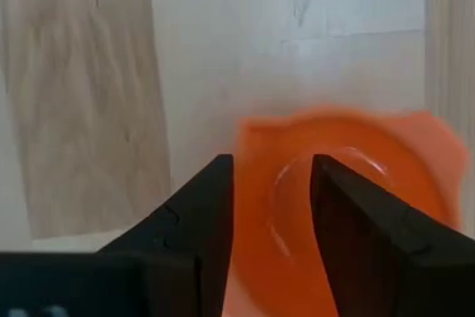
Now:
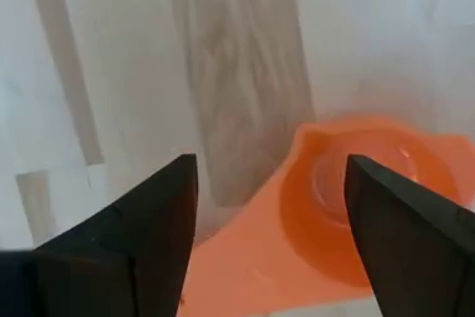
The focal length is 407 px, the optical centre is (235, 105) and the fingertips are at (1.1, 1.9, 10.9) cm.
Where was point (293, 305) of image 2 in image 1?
out of view
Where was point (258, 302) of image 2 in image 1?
out of view
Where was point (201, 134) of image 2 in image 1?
[19, 145]
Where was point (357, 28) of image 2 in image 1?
[220, 22]
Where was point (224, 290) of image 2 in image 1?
out of view
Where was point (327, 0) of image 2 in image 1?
out of view
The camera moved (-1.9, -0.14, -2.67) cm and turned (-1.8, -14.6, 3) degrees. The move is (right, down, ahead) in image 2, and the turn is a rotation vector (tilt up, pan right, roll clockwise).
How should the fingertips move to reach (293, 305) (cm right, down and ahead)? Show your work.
Match in image 1: out of view, so can't triangulate
Estimated depth ≈ 16.1 cm
Right of the camera = (x − centre x) × depth / focal length = (293 − 235) × 16.1 / 407 = 2.3 cm
Down from the camera = (y − centre y) × depth / focal length = (305 − 105) × 16.1 / 407 = 7.9 cm
Offset = (right, down, depth) − fingertips = (2.3, 7.9, 16.1) − (1.1, 1.9, 10.9) = (1.2, 6.0, 5.2) cm
Between the fingers? no
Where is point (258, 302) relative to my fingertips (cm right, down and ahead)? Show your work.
Match in image 1: out of view, so can't triangulate
Estimated depth ≈ 16.4 cm
Right of the camera = (x − centre x) × depth / focal length = (258 − 235) × 16.4 / 407 = 0.9 cm
Down from the camera = (y − centre y) × depth / focal length = (302 − 105) × 16.4 / 407 = 7.9 cm
Offset = (right, down, depth) − fingertips = (0.9, 7.9, 16.4) − (1.1, 1.9, 10.9) = (-0.2, 6.0, 5.5) cm
Between the fingers? no
